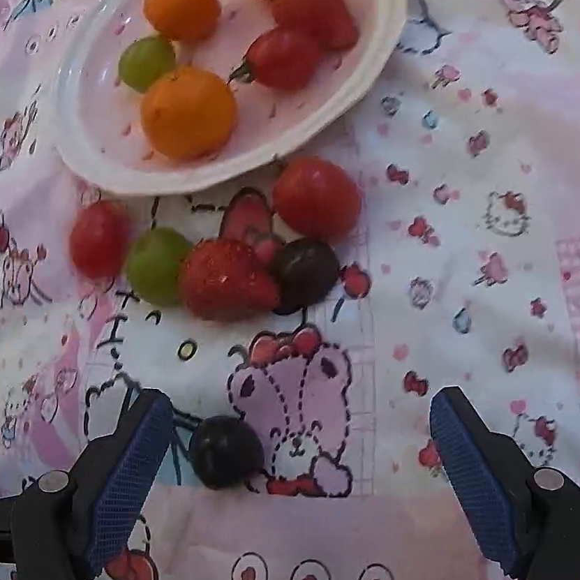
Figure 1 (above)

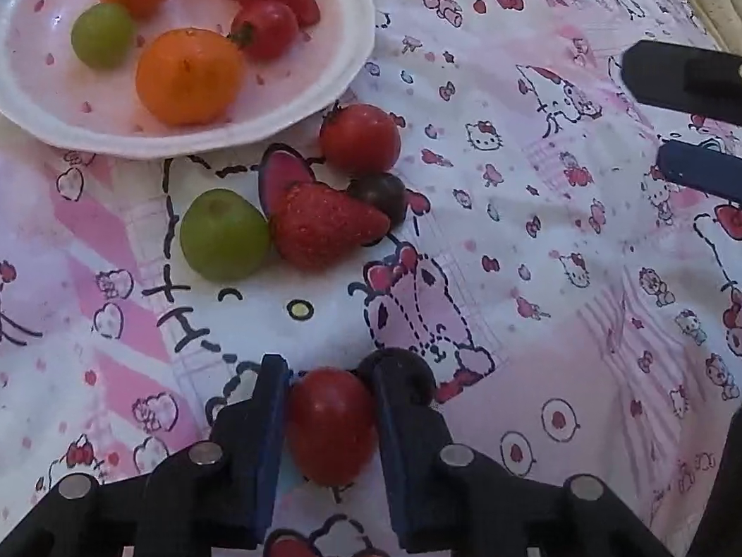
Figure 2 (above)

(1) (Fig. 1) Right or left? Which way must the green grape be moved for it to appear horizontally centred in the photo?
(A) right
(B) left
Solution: A
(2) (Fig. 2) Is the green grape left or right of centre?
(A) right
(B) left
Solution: B
